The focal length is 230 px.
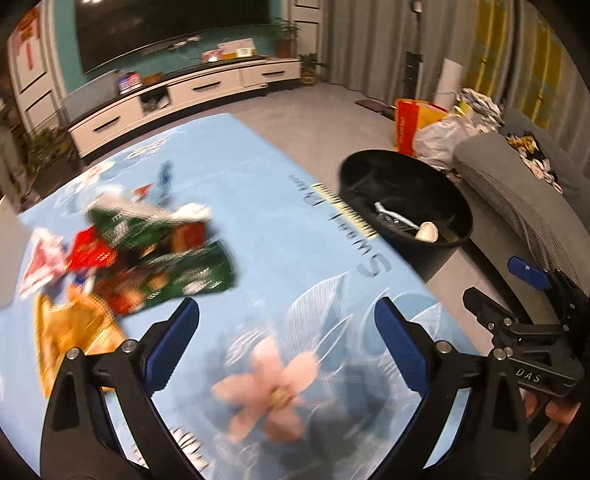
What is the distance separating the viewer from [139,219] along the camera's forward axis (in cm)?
18.3

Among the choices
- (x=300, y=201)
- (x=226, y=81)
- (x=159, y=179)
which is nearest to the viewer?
(x=300, y=201)

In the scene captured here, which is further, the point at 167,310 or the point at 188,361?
the point at 167,310

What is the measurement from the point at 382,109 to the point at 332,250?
1.99 meters

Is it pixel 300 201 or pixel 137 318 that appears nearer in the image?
pixel 137 318

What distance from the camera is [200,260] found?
196mm

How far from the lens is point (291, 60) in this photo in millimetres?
1662

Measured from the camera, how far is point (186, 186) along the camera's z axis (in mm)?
310

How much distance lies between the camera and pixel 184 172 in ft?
1.09

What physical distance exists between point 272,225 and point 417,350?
0.701 ft

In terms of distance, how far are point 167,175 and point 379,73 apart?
7.438 ft

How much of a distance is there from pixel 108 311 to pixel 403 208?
19.58 inches

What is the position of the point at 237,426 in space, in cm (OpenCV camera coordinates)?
(-3.9, 15.2, 13.3)

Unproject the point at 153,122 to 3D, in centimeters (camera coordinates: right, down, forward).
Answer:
(-104.3, -91.1, 141.1)

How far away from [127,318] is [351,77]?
2676mm

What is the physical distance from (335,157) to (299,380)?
3.693 feet

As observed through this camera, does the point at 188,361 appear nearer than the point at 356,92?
Yes

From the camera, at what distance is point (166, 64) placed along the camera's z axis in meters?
1.27

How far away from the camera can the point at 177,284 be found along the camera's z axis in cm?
19.9

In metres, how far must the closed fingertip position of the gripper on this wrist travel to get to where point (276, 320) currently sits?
0.07

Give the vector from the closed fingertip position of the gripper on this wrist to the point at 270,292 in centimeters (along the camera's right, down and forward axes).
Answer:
(-1.4, 1.8, 8.0)

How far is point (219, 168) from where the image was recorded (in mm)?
334

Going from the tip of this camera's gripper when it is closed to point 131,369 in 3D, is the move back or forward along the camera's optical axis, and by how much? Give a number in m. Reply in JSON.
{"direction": "back", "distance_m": 0.080}

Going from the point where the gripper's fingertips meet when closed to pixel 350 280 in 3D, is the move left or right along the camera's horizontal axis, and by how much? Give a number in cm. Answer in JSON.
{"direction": "right", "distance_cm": 6.5}

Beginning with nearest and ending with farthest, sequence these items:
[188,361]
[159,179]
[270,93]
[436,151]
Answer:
1. [188,361]
2. [159,179]
3. [436,151]
4. [270,93]

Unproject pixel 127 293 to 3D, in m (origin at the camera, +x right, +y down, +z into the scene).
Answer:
(-0.157, 0.055, 0.180)

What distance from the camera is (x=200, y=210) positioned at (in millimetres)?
237
